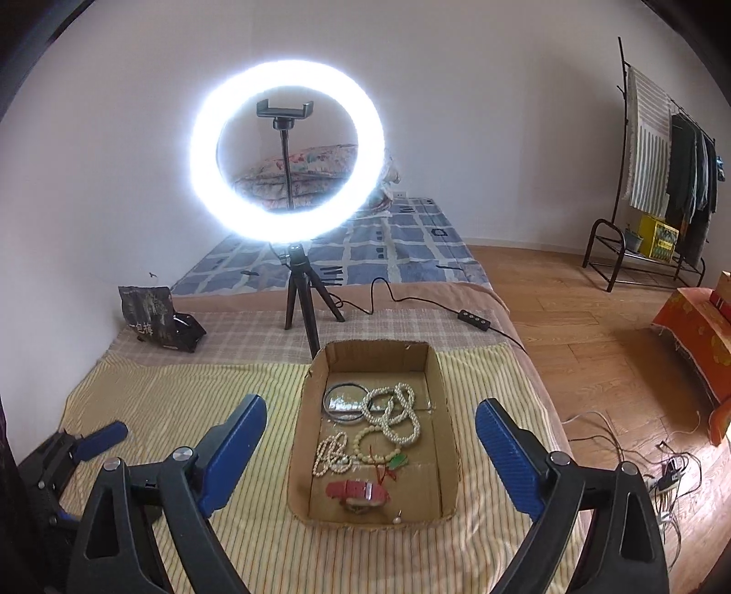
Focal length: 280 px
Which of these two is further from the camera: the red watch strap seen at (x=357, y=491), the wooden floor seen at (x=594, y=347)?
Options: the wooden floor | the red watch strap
the wooden floor
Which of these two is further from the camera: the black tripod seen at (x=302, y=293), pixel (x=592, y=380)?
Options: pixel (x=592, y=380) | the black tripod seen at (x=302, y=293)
pixel (x=592, y=380)
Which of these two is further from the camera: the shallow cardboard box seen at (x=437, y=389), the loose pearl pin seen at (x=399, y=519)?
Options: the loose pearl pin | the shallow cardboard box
the shallow cardboard box
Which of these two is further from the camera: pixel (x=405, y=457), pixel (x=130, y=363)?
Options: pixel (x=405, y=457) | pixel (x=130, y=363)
pixel (x=130, y=363)
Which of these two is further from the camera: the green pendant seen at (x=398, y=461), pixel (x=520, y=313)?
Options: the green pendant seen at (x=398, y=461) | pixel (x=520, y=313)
pixel (x=520, y=313)
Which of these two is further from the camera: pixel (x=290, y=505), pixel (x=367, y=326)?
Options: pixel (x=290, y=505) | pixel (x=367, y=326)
pixel (x=367, y=326)
